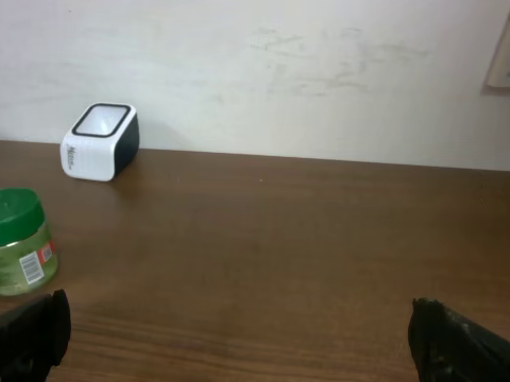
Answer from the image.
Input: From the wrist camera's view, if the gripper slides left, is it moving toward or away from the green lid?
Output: toward
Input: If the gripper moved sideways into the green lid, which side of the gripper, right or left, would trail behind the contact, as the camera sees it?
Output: right
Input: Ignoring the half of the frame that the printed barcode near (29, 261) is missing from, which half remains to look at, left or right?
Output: left
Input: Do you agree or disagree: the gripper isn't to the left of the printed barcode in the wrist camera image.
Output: agree
